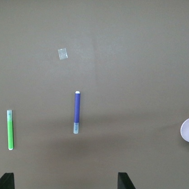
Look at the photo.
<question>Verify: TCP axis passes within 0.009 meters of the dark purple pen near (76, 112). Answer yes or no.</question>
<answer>No.</answer>
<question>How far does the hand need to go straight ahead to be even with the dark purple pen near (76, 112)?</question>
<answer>Approximately 38.4 centimeters.</answer>
